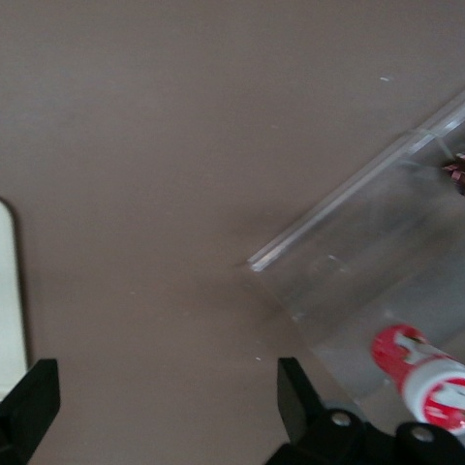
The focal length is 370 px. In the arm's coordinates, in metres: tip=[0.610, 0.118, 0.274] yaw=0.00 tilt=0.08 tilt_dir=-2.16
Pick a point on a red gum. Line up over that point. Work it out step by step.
Red gum: at (431, 379)
Going straight down, the gripper lands at: (196, 232)
Gap right in the picture: about 0.180 m
Gap up in the picture: about -0.082 m
Picture right, in the arm's axes = (cos(yaw), sin(yaw)) = (cos(0.00), sin(0.00)) = (1.000, 0.000)
Picture up, in the arm's axes = (-sin(yaw), cos(yaw)) = (0.000, 1.000)
Move = gap right * picture right + gap up * picture up = 0.180 * (1.000, 0.000) + (-0.082) * (0.000, 1.000) = (0.180, -0.082) m
Goal = tip + move = (0.610, 0.118) + (0.180, -0.082) = (0.790, 0.036) m
Distance to move = sqrt(0.180^2 + (-0.082)^2) = 0.198 m
Lined up to begin with (within 0.02 m)? 0.198 >= 0.02, so no
